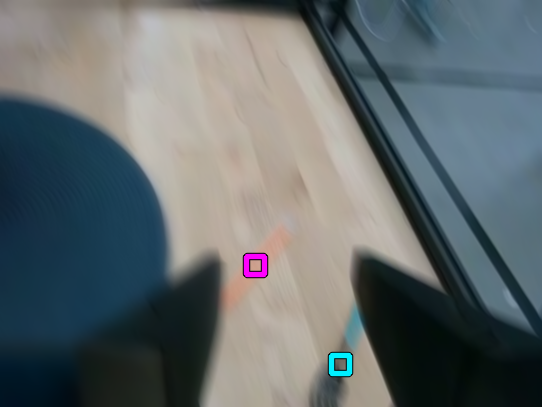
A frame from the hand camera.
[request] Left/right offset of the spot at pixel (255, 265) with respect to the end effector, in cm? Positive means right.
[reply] -0.8
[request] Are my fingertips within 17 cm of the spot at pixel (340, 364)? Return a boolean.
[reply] false
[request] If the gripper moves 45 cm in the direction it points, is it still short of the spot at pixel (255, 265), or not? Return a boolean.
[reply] false
